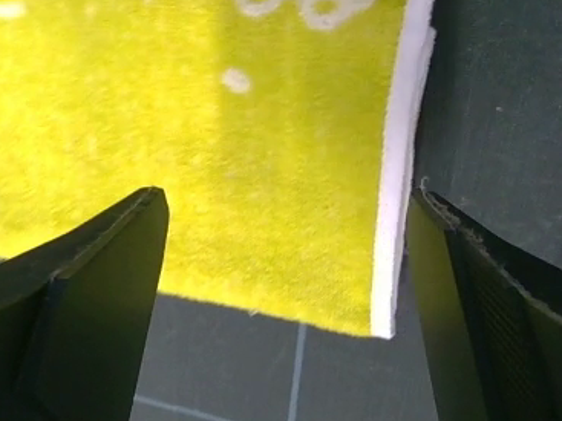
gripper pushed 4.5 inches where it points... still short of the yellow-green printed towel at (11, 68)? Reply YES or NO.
NO

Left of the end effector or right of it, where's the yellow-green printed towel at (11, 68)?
Left

